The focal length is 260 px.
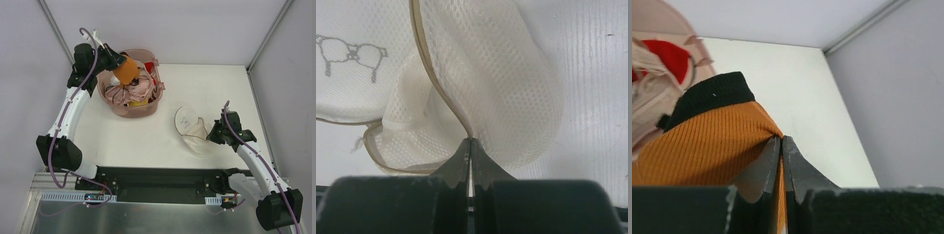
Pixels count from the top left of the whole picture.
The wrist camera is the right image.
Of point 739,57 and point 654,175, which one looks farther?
point 739,57

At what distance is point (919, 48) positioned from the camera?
2.567ft

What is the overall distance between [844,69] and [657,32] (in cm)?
69.4

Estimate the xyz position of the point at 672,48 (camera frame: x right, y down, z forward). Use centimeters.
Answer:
(-18.9, -11.2, 41.7)

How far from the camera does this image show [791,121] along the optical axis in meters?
0.718

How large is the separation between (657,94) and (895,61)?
73.4 cm

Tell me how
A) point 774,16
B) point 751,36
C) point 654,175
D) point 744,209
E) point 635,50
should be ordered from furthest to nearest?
point 751,36 > point 774,16 > point 635,50 > point 654,175 > point 744,209

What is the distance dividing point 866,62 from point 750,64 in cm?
43.3

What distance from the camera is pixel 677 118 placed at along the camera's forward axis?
13.2 centimetres

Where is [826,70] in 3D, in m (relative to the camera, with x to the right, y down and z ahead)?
(0.140, -0.171, 0.935)

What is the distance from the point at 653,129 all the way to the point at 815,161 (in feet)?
1.575

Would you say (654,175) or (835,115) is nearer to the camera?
(654,175)

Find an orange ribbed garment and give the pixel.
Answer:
[711, 147]

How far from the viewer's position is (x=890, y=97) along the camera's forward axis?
86.1cm

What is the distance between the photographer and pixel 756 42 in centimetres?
74.5

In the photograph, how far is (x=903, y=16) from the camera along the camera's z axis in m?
0.799

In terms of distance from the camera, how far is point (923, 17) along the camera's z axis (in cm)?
76.4

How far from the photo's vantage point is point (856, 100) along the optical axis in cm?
94.2
